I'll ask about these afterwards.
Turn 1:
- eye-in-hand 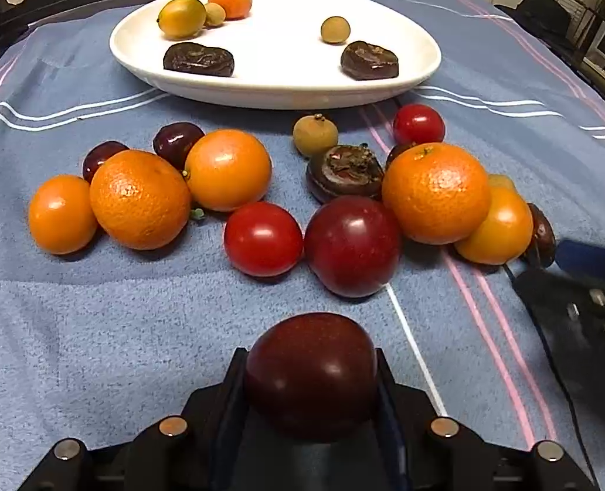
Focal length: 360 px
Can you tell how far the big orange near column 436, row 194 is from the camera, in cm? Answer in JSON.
{"result_cm": 12}

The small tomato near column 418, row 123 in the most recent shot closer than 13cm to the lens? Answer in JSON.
{"result": false}

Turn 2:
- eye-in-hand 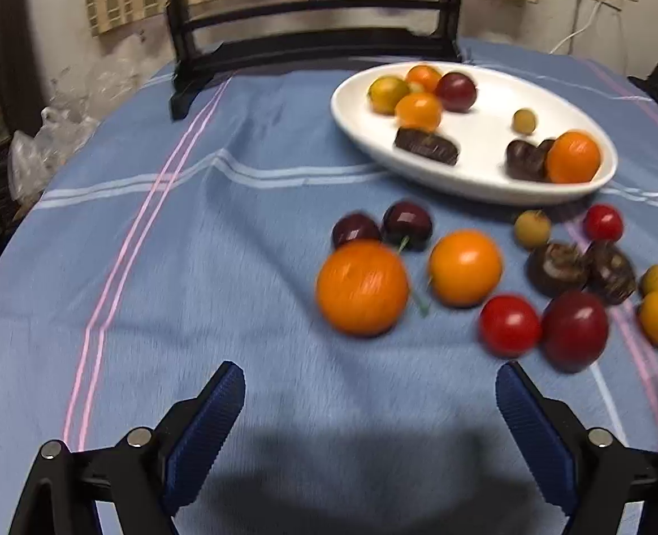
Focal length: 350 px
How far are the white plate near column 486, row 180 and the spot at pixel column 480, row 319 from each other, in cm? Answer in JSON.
{"result_cm": 8}

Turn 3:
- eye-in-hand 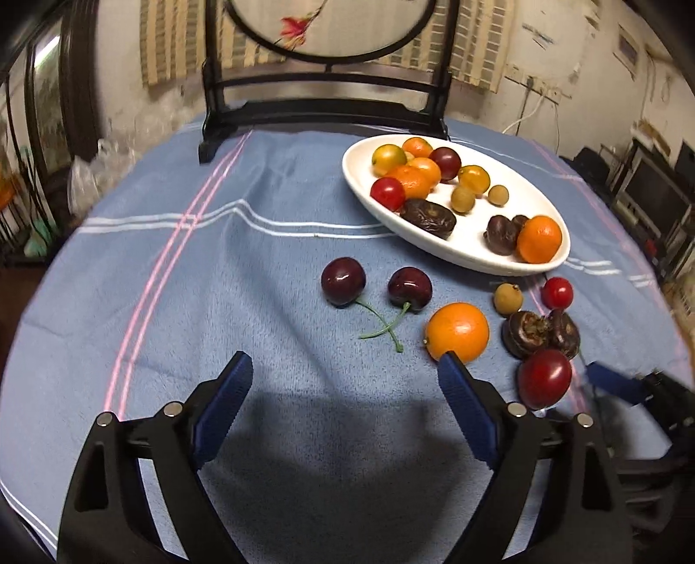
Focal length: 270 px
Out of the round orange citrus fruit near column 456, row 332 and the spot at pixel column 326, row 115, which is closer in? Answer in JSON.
{"result": "round orange citrus fruit near column 456, row 332"}

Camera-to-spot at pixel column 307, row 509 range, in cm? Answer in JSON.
{"result_cm": 9}

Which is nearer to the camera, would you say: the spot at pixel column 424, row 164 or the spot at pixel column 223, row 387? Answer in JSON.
{"result": "spot at pixel column 223, row 387"}

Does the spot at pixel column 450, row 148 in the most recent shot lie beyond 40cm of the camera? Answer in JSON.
{"result": false}

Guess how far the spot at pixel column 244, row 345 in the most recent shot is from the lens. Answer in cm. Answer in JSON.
{"result_cm": 14}

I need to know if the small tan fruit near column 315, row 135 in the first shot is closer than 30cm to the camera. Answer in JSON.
{"result": true}

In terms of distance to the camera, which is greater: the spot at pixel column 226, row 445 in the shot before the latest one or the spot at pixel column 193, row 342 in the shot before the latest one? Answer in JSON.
{"result": "spot at pixel column 193, row 342 in the shot before the latest one"}

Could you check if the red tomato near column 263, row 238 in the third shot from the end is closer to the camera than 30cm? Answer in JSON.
{"result": true}

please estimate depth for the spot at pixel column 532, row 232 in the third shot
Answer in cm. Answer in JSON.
{"result_cm": 17}

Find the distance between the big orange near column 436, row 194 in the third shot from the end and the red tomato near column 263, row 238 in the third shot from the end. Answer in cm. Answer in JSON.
{"result_cm": 6}

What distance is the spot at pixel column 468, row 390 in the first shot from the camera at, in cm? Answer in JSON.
{"result_cm": 13}

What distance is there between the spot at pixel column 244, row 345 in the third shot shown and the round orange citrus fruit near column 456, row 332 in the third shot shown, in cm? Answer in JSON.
{"result_cm": 12}

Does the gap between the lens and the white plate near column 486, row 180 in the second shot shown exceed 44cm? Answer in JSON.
{"result": false}

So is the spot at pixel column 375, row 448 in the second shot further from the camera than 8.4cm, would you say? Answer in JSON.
{"result": true}

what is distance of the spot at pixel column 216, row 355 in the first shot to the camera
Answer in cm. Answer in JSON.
{"result_cm": 12}

